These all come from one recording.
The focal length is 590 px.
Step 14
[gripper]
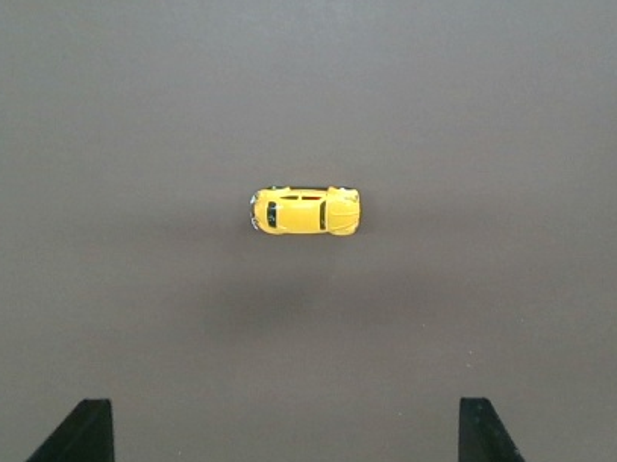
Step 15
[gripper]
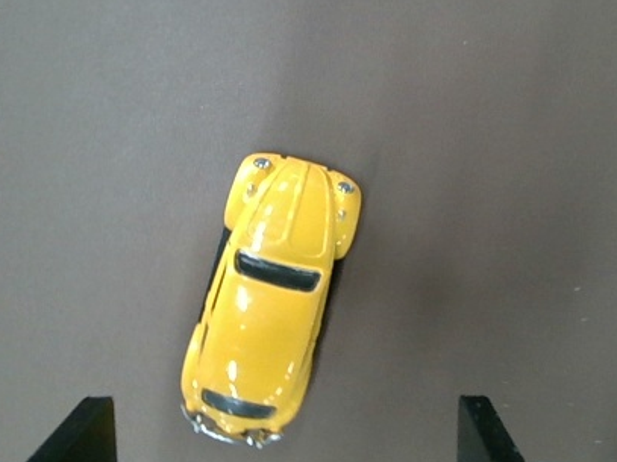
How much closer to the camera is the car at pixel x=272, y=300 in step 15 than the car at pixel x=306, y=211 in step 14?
37.5 cm
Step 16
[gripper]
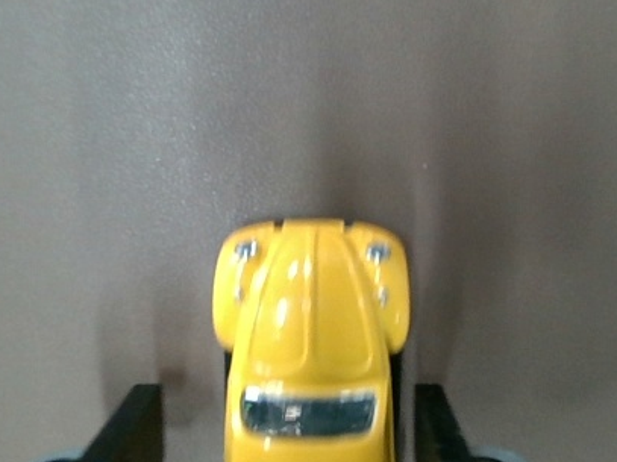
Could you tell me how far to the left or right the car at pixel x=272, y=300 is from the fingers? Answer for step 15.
0.7 cm to the left
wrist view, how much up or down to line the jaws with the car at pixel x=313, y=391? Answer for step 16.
2.2 cm up
